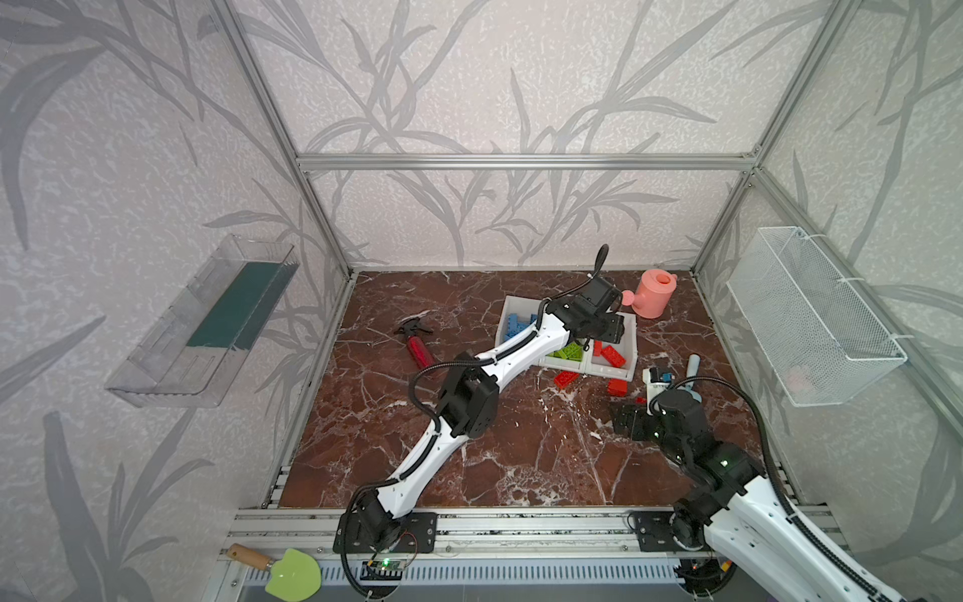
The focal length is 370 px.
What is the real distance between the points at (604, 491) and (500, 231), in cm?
76.6
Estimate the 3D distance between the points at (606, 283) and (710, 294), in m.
0.685
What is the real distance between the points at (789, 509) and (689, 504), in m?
0.190
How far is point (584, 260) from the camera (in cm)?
125.6
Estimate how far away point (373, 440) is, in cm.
87.6
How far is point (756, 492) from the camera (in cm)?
52.6
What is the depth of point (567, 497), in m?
0.798
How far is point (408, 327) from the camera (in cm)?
105.6
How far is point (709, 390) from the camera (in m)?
0.956
